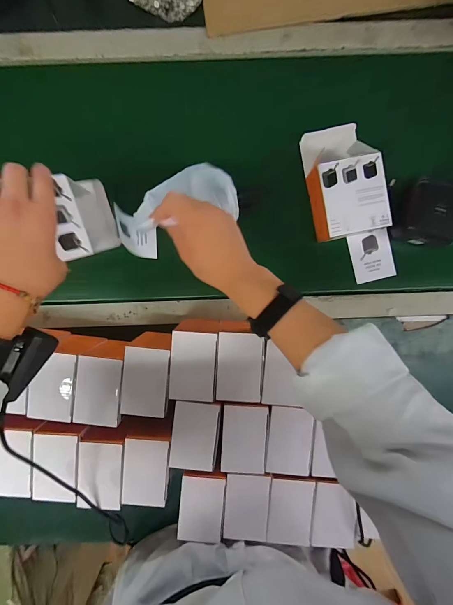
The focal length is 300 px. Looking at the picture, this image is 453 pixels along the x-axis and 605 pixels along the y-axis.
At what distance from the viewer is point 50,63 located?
19.90 inches

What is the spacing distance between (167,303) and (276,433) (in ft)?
0.886

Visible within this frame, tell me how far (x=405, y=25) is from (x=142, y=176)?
52.0 centimetres

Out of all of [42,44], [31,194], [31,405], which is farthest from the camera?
[42,44]

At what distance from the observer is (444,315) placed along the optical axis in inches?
20.90

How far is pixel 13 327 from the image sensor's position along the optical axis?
0.873 feet

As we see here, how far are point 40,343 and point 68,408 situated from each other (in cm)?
16.7

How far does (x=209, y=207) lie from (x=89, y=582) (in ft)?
4.117

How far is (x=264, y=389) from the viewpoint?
42.4cm

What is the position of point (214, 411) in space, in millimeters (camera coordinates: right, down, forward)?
(-17, 153, 427)

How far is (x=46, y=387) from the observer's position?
0.421 metres

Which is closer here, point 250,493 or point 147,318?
point 250,493

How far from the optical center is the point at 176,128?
0.579m

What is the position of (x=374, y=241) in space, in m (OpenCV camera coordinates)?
(0.257, -0.105, 0.524)

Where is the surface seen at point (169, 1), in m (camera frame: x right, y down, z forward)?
(-0.090, -0.474, 0.477)

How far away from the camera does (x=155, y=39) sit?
1.641ft

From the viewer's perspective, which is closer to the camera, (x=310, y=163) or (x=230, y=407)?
(x=230, y=407)

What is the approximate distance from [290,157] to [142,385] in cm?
46.5

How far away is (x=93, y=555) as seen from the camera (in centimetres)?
99.7

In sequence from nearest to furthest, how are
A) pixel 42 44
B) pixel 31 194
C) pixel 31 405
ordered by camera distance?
pixel 31 194 → pixel 31 405 → pixel 42 44

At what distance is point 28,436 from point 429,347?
2.142ft

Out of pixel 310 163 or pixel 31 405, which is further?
pixel 310 163

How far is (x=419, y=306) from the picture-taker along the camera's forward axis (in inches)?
20.99
